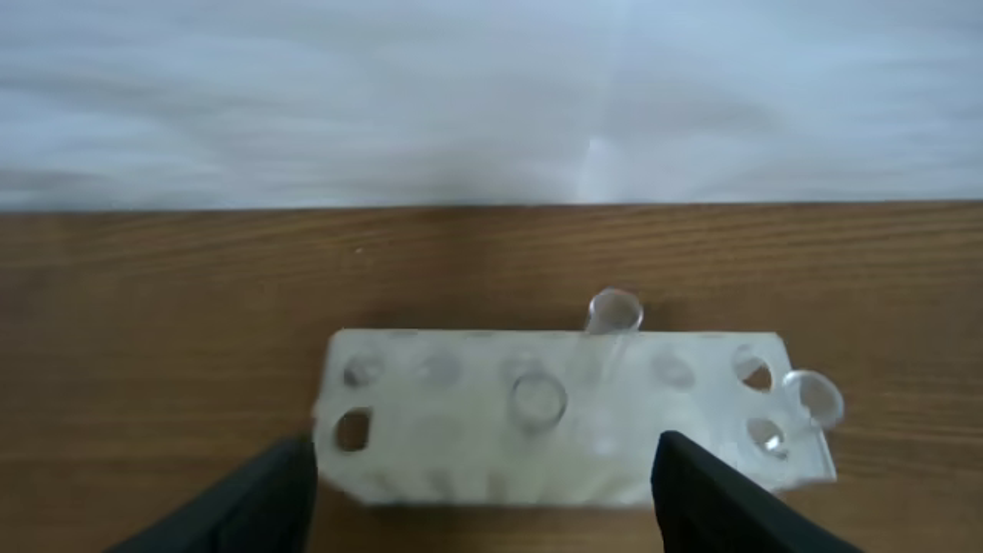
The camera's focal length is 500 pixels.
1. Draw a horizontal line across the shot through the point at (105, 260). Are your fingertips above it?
No.
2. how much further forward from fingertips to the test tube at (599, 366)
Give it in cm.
8.7 cm.
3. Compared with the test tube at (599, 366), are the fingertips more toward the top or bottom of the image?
Bottom.
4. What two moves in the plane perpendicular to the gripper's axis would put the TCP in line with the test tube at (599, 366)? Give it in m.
0.043 m right, 0.041 m down.
